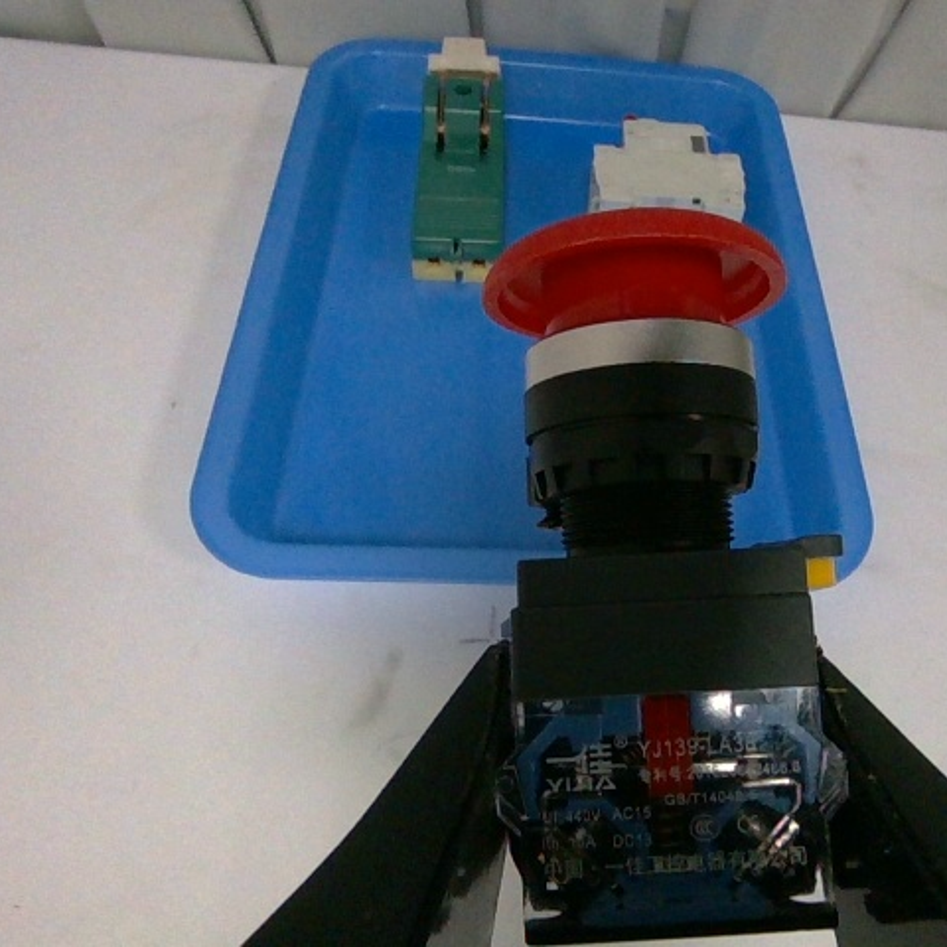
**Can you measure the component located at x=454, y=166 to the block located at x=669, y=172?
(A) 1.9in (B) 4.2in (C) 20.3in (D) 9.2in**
(B) 4.2in

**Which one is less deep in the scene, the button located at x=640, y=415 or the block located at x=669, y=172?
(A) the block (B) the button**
(B) the button

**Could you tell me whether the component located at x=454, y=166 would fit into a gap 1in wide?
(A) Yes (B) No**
(B) No

